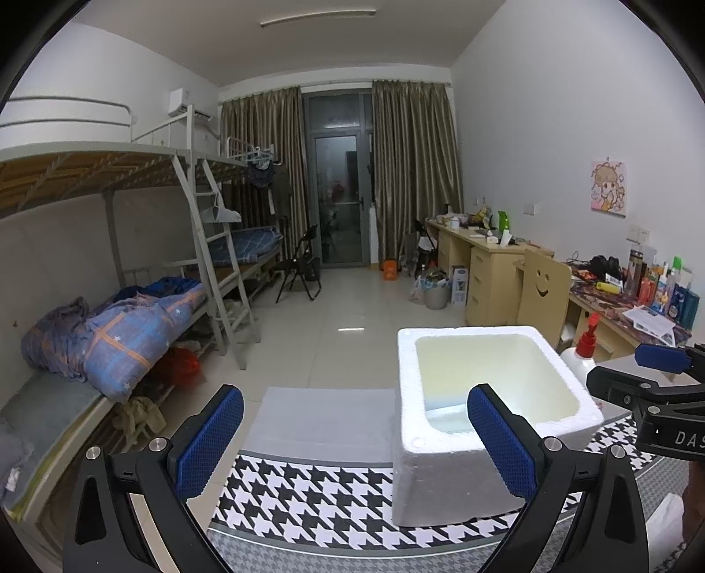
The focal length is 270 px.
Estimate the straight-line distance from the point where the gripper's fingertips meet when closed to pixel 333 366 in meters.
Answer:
1.70

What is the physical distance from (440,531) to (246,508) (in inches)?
8.85

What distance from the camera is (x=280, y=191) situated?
3.08 m

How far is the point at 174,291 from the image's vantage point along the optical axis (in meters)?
1.41

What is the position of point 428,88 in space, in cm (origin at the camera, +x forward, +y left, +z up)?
(274.9, -102.3, 302.4)

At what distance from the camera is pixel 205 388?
1522 millimetres

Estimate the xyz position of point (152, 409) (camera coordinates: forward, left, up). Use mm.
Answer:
(1095, 1101, -557)

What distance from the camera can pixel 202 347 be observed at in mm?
1795

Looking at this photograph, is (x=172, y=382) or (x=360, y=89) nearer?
(x=172, y=382)

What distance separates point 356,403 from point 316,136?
12.577ft

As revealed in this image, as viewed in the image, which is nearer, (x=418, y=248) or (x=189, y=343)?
(x=189, y=343)

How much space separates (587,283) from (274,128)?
3.80 m

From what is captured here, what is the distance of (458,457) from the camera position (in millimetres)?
153

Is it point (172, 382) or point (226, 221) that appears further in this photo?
point (226, 221)

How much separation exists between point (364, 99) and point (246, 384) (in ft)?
12.35

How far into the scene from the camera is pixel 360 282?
334.9 centimetres

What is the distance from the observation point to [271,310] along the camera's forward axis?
8.768 ft

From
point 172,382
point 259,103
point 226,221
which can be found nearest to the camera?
point 172,382

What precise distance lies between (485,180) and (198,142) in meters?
3.55

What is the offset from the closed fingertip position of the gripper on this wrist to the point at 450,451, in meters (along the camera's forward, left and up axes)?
(0.022, -0.063, -0.060)

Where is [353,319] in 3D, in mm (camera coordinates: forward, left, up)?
(2398, 9, -114)

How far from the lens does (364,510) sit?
0.25 meters

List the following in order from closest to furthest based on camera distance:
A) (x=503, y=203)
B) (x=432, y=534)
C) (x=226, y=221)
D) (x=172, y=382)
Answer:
(x=432, y=534) < (x=172, y=382) < (x=226, y=221) < (x=503, y=203)

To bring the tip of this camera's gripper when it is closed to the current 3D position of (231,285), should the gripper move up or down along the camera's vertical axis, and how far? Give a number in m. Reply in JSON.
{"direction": "up", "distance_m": 0.193}

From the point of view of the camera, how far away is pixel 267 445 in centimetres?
33.6

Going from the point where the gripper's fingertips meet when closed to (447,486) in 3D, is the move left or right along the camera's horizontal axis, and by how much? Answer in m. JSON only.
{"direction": "right", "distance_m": 0.074}

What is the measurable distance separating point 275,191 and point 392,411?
125.26 inches
